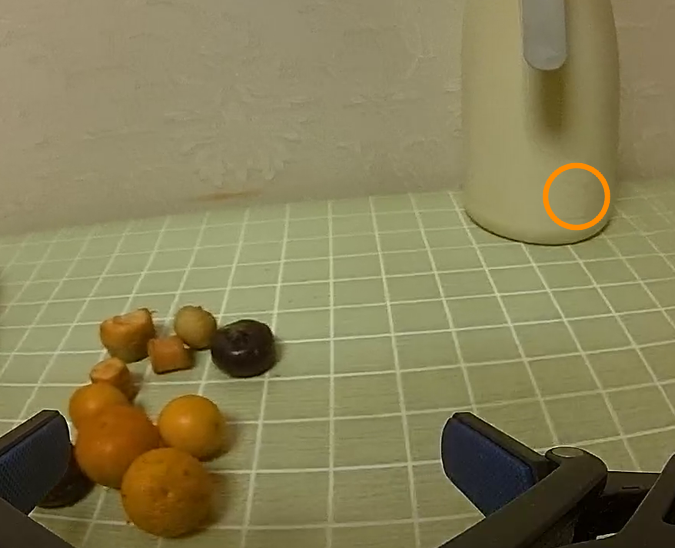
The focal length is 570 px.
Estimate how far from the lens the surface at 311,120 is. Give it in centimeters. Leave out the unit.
52.9
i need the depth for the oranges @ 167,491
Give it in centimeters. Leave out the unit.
22.3
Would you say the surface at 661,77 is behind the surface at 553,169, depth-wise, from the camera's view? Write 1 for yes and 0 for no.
1
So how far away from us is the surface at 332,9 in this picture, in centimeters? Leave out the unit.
47.7
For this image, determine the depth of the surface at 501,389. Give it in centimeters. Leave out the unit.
30.8
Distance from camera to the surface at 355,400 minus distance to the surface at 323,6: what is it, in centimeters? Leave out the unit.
-16.5
